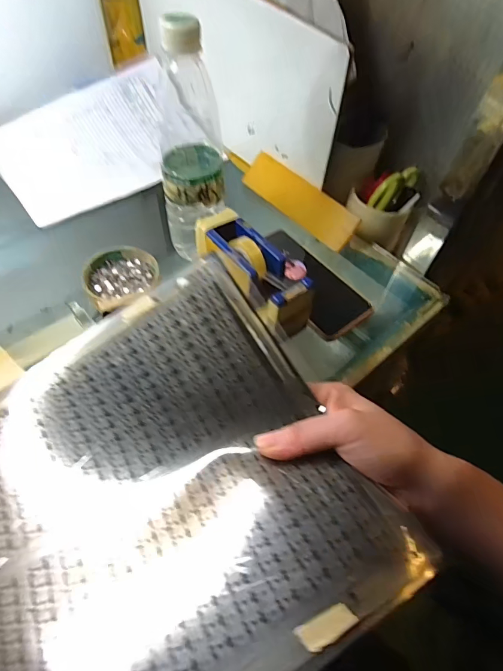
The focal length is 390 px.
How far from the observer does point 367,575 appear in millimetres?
193

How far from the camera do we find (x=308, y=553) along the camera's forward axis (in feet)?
0.661

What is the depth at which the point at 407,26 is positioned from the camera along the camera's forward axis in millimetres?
468

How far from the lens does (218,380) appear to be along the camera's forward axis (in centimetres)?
27.1

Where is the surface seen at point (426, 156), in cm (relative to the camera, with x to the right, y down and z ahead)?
(22.2, -22.5, 49.8)

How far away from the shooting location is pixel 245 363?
0.270 m

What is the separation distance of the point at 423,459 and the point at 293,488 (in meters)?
0.082

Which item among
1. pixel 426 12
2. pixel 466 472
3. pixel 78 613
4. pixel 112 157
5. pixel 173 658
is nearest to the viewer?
pixel 173 658

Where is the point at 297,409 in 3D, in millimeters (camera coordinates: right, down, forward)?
(31, 51, 261)

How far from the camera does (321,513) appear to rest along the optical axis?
0.215 metres

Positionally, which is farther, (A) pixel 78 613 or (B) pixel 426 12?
(B) pixel 426 12

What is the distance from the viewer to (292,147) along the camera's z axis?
52.5cm

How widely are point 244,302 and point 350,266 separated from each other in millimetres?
304

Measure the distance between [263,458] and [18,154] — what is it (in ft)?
1.914

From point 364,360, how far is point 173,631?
11.93 inches

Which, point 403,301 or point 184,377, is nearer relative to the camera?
point 184,377

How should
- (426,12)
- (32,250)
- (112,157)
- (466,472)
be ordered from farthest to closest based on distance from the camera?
(32,250), (112,157), (426,12), (466,472)

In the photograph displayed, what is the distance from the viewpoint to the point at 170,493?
9.58 inches

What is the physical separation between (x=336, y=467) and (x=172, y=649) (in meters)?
0.127

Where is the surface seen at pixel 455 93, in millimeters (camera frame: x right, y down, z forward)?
(228, -270, 443)

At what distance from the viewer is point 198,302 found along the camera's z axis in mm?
284

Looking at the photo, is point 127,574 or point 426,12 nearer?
point 127,574

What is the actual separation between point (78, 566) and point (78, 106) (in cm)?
65.3
